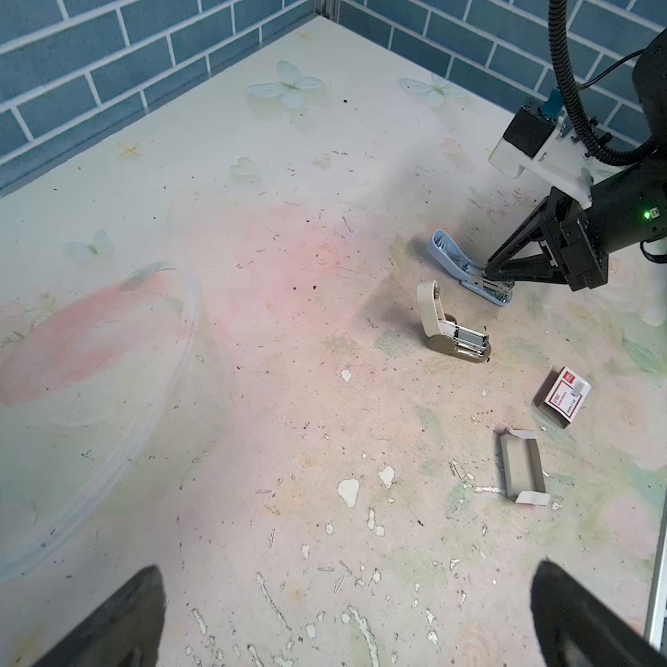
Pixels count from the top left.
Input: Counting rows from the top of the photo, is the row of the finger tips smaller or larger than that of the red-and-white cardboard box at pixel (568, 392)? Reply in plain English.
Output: The row number is larger for the finger tips.
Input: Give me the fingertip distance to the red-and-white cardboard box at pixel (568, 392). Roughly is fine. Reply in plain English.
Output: Distance is 35 centimetres.
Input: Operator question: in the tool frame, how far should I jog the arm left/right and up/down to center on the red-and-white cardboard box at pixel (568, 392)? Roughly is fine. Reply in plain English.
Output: Shift 22 centimetres to the right and 10 centimetres down.
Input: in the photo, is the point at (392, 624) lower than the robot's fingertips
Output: Yes.
